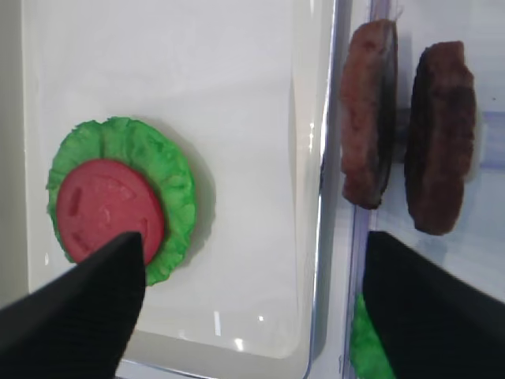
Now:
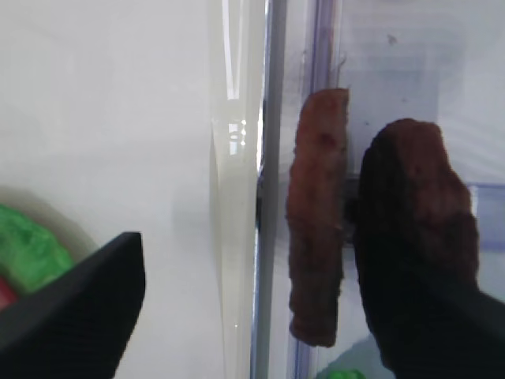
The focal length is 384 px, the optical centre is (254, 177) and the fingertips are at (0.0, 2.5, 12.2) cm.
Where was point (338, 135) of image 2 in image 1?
[378, 41]
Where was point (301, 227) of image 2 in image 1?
[348, 101]
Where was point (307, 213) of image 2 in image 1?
[352, 91]
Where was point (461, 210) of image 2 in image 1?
[462, 85]
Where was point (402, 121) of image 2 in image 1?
[436, 44]
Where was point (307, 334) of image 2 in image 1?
[354, 193]
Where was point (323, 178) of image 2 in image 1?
[364, 68]
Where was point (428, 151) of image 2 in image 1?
[448, 54]
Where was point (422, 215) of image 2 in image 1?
[434, 88]
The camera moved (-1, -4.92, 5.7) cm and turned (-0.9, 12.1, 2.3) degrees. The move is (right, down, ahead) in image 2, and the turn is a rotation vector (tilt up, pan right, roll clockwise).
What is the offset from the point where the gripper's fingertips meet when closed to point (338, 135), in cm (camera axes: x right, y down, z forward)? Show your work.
Match in image 1: (378, 41)
Lens distortion: small
Corrected for the turn = (378, 41) rotated by (0.9, -12.1, -2.3) degrees = (288, 37)
Parallax in y = 37 - 135 = -98 px
Pixels from centre = 37 - 177 = -140 px
Depth = (focal length * move down - pixels from centre * move ahead) / parallax = (384 * (-4.92) - (-140) * 5.7) / (-98) = (-1889.28 - (-798)) / (-98) = -1091.28 / (-98) = 11.1 cm
Right of the camera = (x - centre x) * depth / focal length = (338 - 254) * 11.1 / 384 = 2.4 cm
Down from the camera = (y - centre y) * depth / focal length = (135 - 177) * 11.1 / 384 = -1.2 cm
Offset = (right, down, depth) - fingertips = (2.4, -1.2, 11.1) - (0.0, 2.5, 12.2) = (2.4, -3.7, -1.1) cm
Is that point where the fingertips would close? no
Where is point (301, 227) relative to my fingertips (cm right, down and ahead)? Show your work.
Match in image 1: (348, 101)
Lens distortion: small
Corrected for the turn = (348, 101) rotated by (0.9, -12.1, -2.3) degrees = (262, 95)
Parallax in y = 95 - 227 = -132 px
Pixels from centre = 95 - 177 = -82 px
Depth = (focal length * move down - pixels from centre * move ahead) / parallax = (384 * (-4.92) - (-82) * 5.7) / (-132) = (-1889.28 - (-467.4)) / (-132) = -1421.88 / (-132) = 10.8 cm
Right of the camera = (x - centre x) * depth / focal length = (301 - 254) * 10.8 / 384 = 1.3 cm
Down from the camera = (y - centre y) * depth / focal length = (227 - 177) * 10.8 / 384 = 1.4 cm
Offset = (right, down, depth) - fingertips = (1.3, 1.4, 10.8) - (0.0, 2.5, 12.2) = (1.3, -1.1, -1.4) cm
Is that point where the fingertips would close? maybe
